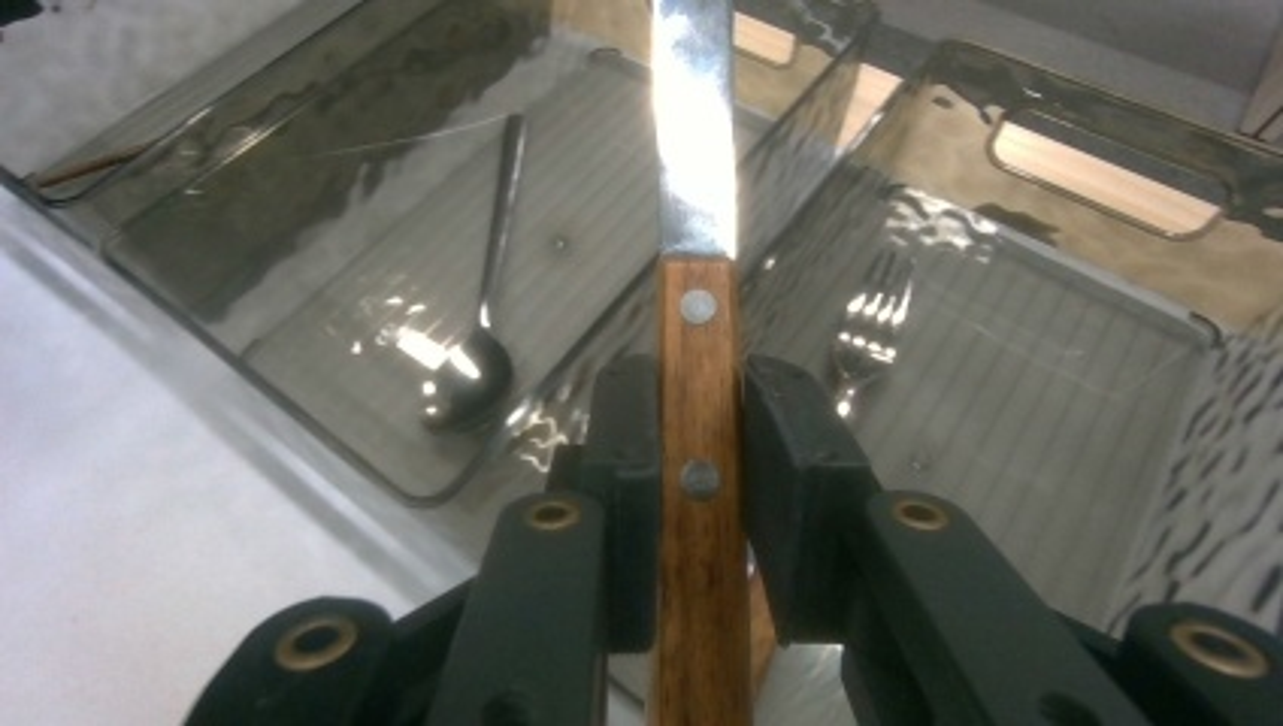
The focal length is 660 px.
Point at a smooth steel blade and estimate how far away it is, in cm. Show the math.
Position in the image: (691, 52)
Endpoints: (656, 129), (729, 127)
Apparent size = √((729 - 656)² + (129 - 127)²) = 73 px
Real size ≈ 1.1 cm
Depth = focal length · real size / apparent size = 660 · 1.1 / 73 = 9.9 cm
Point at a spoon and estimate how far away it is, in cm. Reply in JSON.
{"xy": [464, 385], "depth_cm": 25.9}
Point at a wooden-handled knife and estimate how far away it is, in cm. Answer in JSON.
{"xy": [700, 694], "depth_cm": 7.8}
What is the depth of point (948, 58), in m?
0.262
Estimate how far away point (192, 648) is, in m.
0.220
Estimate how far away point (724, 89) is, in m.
0.102
